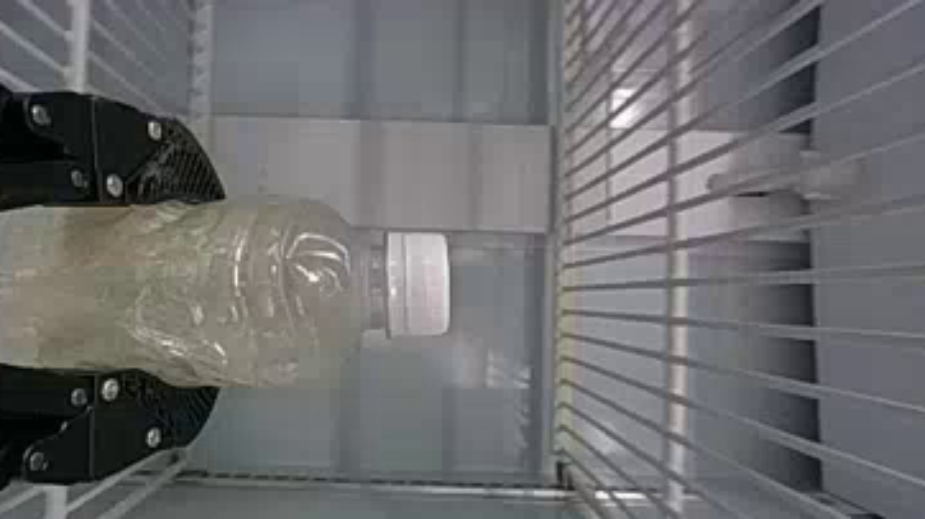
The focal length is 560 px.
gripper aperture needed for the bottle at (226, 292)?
4.8cm
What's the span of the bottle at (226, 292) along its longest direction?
11.2cm
